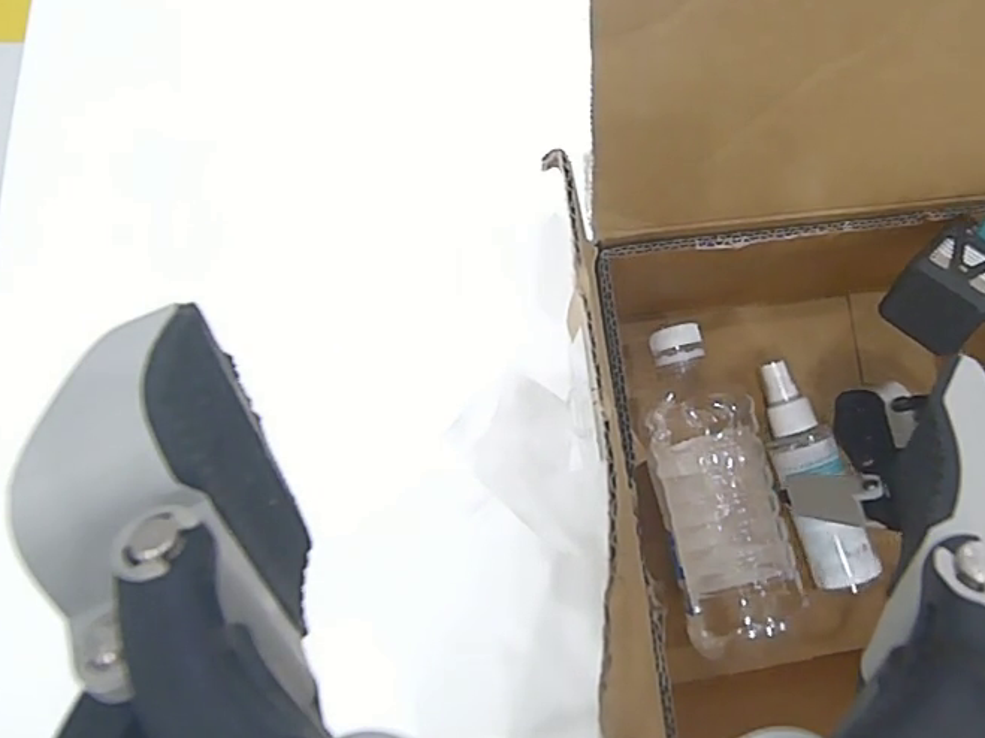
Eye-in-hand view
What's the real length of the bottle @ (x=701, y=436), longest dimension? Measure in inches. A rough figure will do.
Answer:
7 inches
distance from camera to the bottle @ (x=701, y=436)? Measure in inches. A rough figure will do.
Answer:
16 inches
